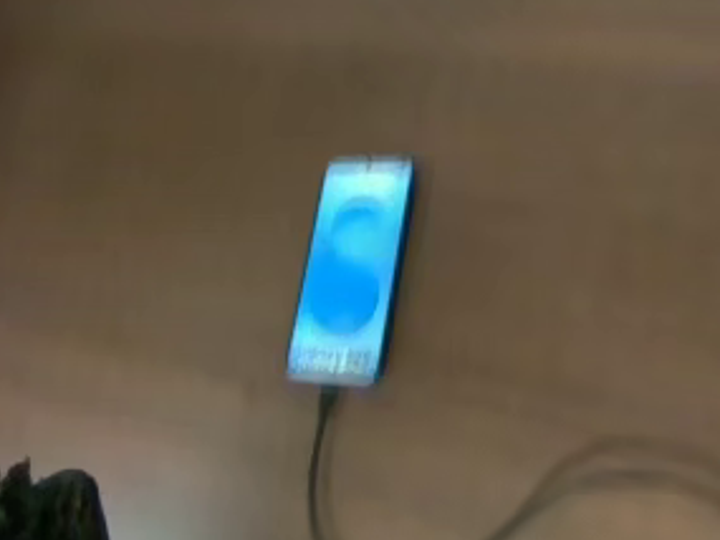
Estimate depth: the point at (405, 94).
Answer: 634 millimetres.
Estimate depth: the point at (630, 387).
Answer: 491 millimetres.
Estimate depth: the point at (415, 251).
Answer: 590 millimetres.
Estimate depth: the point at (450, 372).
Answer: 550 millimetres.
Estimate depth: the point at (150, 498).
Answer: 630 millimetres.
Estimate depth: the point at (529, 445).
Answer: 511 millimetres.
